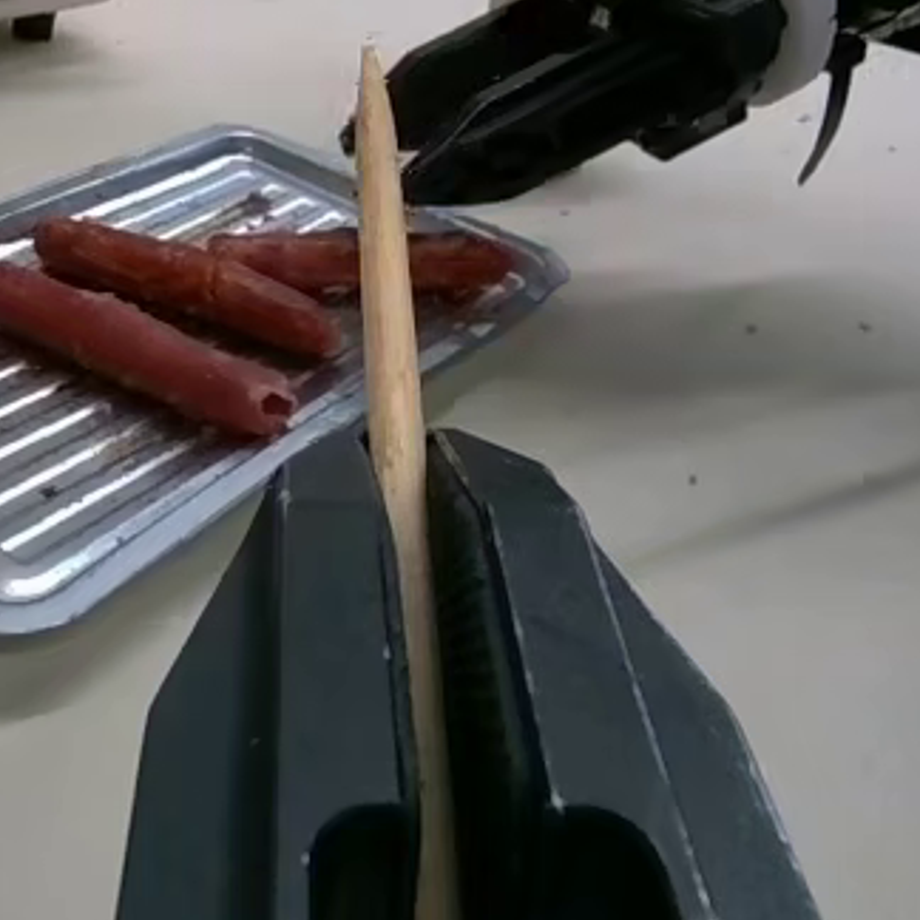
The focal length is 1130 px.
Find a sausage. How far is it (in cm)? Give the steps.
Location: (100, 333)
Endpoints: (113, 379), (144, 312)
Span in pixels = √((144 - 113)² + (379 - 312)²) = 74 px
Actual span ≈ 1.7 cm
Distance = focal length × actual span / span in pixels = 1130 × 1.7 / 74 = 26.0 cm
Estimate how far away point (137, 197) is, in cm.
35.1
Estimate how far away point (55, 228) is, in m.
0.296
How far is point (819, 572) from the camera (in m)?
0.237
